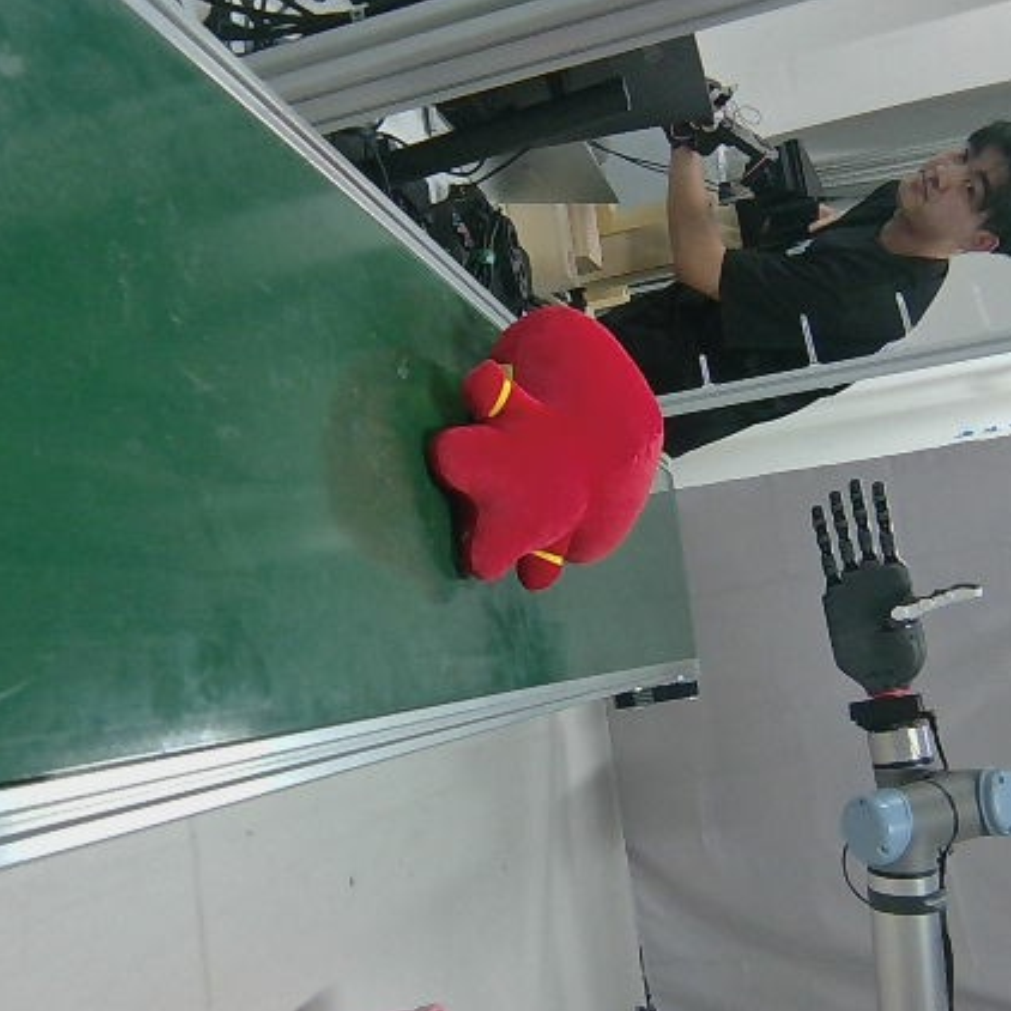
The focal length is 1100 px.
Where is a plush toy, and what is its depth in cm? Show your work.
Position in the image: (554, 470)
Opposite edges: (484, 578), (609, 335)
Apparent size = sqrt((609 - 484)**2 + (578 - 335)**2) = 273 px
Actual size ~ 16.9 cm
Depth = focal length * actual size / apparent size = 1100 * 16.9 / 273 = 68.1 cm
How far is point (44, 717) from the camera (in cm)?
28.1
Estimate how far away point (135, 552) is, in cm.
32.7
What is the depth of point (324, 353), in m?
0.483
